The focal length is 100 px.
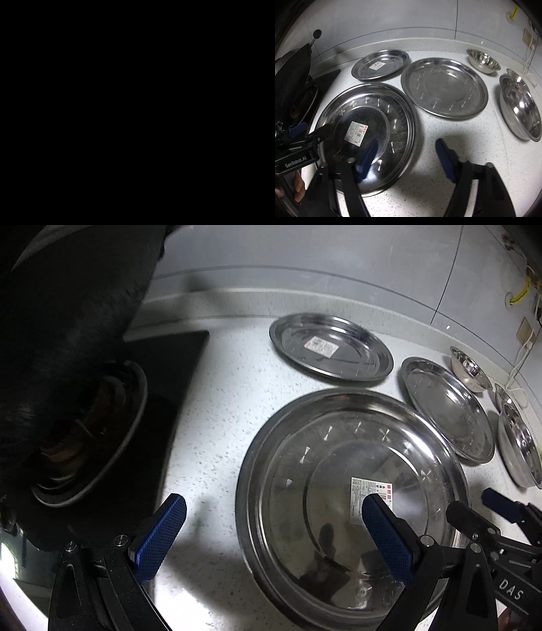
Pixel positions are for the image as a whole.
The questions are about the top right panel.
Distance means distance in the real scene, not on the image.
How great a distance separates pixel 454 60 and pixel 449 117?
17.6 cm

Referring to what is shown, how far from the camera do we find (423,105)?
0.518ft

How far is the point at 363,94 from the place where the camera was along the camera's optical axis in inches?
7.15

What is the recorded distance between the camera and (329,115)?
15.5 centimetres

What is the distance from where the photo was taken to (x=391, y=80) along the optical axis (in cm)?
20.1

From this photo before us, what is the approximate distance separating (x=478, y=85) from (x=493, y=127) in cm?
10.9

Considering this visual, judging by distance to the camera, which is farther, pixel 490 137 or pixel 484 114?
pixel 484 114

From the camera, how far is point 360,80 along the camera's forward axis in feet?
0.685

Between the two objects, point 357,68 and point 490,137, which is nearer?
point 490,137

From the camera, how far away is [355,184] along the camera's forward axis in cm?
4.6

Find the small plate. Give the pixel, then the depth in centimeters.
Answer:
[380,65], 24.3 centimeters

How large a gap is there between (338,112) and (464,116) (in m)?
0.220

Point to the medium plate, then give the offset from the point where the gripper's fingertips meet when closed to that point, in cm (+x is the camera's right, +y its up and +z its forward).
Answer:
(443, 87), offset (6.9, 8.6, 5.5)

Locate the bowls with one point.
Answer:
(520, 105)

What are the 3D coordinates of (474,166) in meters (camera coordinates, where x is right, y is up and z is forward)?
(0.054, -0.044, 0.062)

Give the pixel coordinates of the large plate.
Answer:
[365,133]

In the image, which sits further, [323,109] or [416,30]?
[416,30]

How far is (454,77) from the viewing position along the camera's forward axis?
8.01 inches

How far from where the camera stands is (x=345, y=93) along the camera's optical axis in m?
0.169

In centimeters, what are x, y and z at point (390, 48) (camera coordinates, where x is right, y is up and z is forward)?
(-5.7, 21.0, 28.8)

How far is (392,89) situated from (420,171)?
0.135 metres
